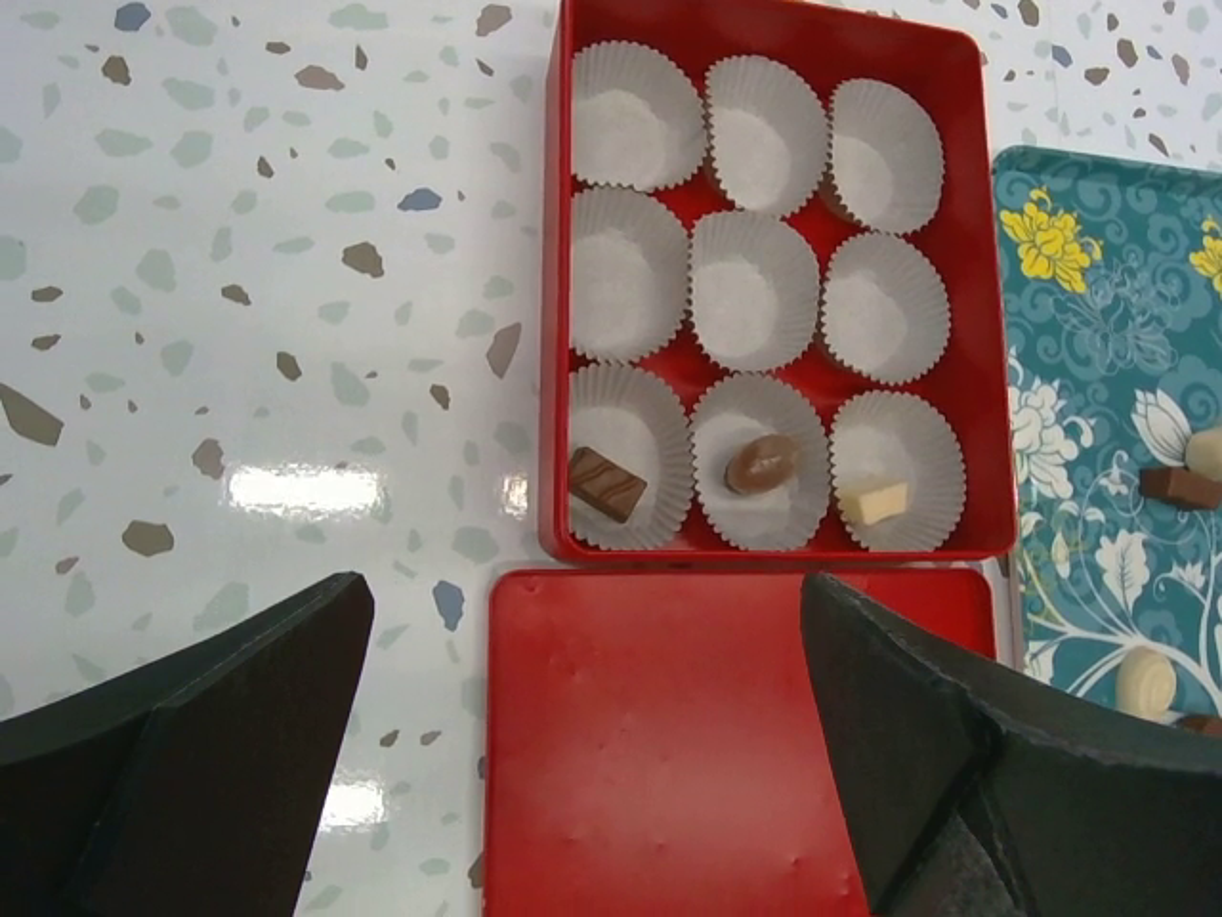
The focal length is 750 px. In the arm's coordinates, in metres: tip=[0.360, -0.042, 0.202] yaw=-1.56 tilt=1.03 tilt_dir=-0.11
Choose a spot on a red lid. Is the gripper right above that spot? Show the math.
Red lid: pixel (659, 774)
Spot straight below the gripper: (515, 591)
Offset right in the picture ≈ 0.066 m
Offset up in the picture ≈ -0.081 m
Picture right, in the arm's axes = (cos(yaw), sin(yaw)) = (cos(-1.56), sin(-1.56)) = (0.011, -1.000)
Picture up, in the arm's axes = (-sin(yaw), cos(yaw)) = (1.000, 0.011)
Move = offset right * picture right + offset up * picture up = 0.066 * (0.011, -1.000) + (-0.081) * (1.000, 0.011) = (-0.080, -0.067) m
Goal = tip + move = (0.360, -0.042) + (-0.080, -0.067) = (0.280, -0.109) m
Distance to move = sqrt((-0.080)^2 + (-0.067)^2) = 0.104 m
Lined up (within 0.02 m)? 0.104 >= 0.02, so no
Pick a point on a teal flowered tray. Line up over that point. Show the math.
Teal flowered tray: pixel (1110, 239)
Spot straight below the gripper: (515, 591)
Offset right in the picture ≈ 0.335 m
Offset up in the picture ≈ 0.201 m
Picture right, in the arm's axes = (cos(yaw), sin(yaw)) = (cos(-1.56), sin(-1.56)) = (0.011, -1.000)
Picture up, in the arm's axes = (-sin(yaw), cos(yaw)) = (1.000, 0.011)
Move = offset right * picture right + offset up * picture up = 0.335 * (0.011, -1.000) + 0.201 * (1.000, 0.011) = (0.205, -0.333) m
Goal = tip + move = (0.360, -0.042) + (0.205, -0.333) = (0.565, -0.375) m
Distance to move = sqrt(0.205^2 + (-0.333)^2) = 0.391 m
Lined up to begin with (within 0.02 m)? 0.391 >= 0.02, so no
